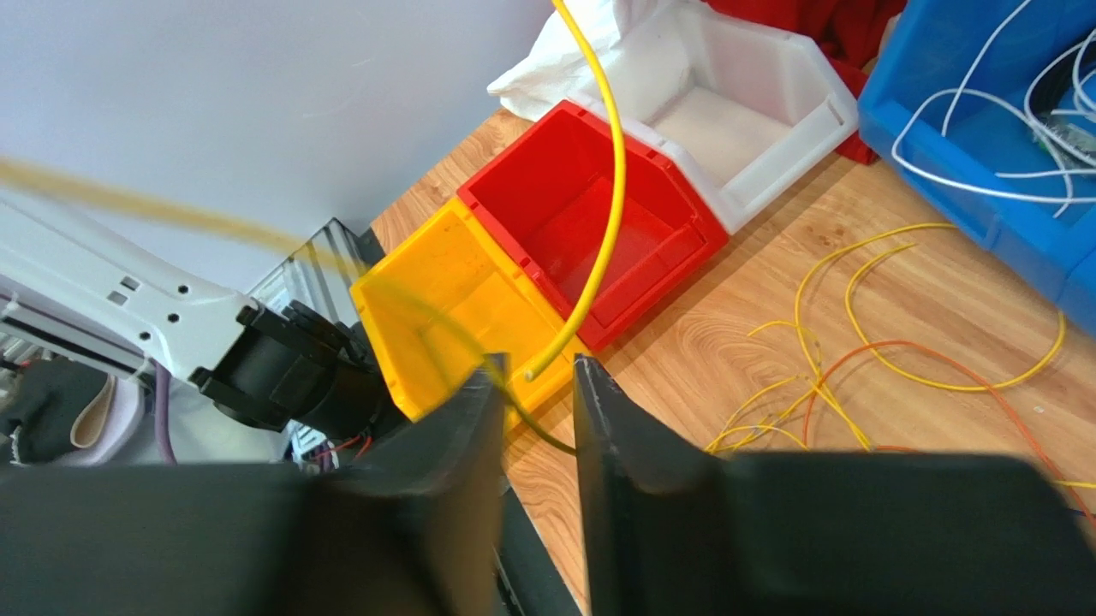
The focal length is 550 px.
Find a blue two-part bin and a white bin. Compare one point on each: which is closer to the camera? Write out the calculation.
Blue two-part bin: at (1045, 246), depth: about 24.9 cm
White bin: at (736, 101), depth: about 46.4 cm
Depths: 24.9 < 46.4
Closer to the camera: blue two-part bin
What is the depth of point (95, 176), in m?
0.570
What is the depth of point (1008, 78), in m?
0.330
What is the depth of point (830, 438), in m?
0.303
